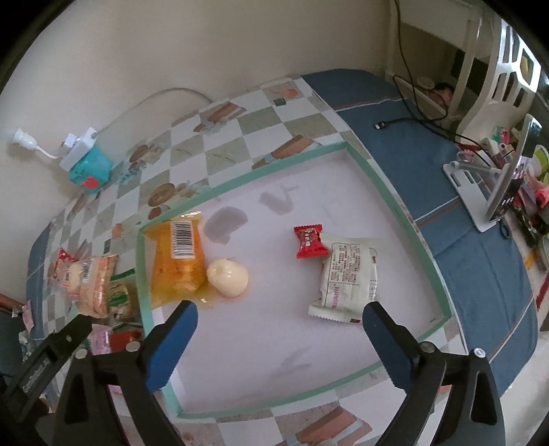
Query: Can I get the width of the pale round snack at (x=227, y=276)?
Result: approx. 0.042 meters
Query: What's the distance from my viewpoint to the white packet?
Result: approx. 0.182 meters
